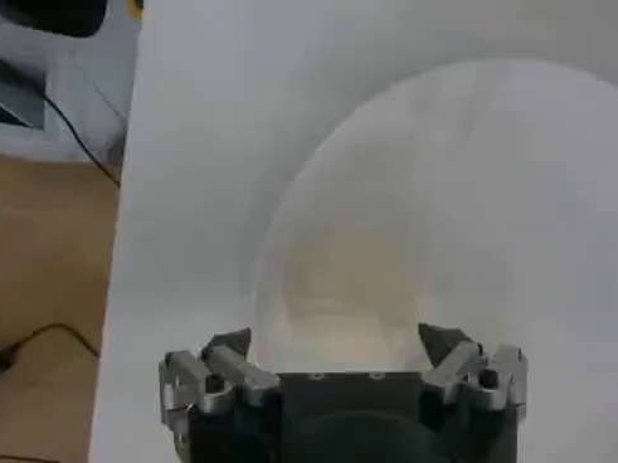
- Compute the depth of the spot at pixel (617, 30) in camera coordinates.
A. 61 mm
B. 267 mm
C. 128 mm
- B.
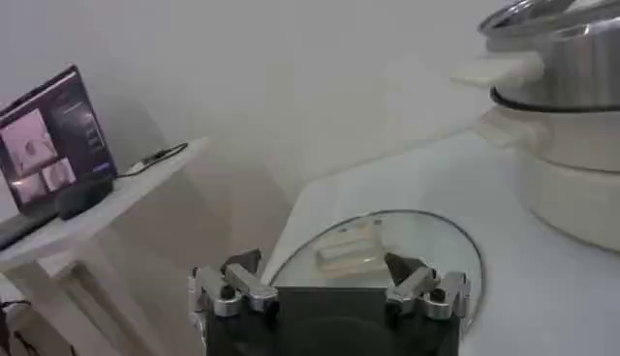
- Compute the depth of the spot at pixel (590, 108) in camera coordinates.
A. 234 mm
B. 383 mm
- A.
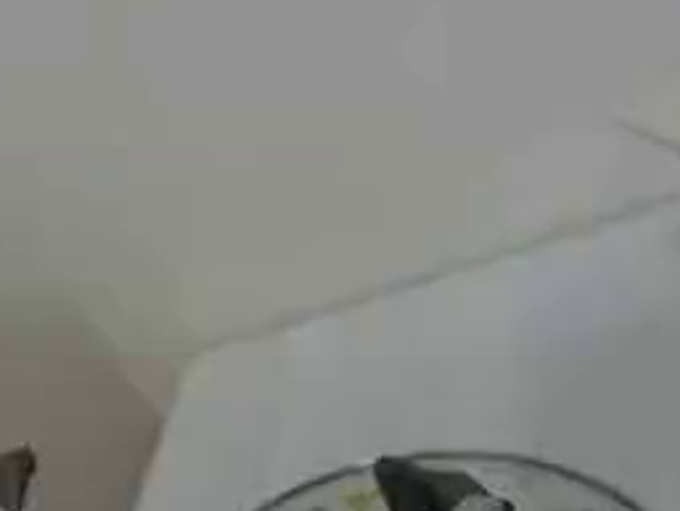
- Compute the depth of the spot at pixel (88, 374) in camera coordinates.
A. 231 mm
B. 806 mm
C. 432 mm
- B.
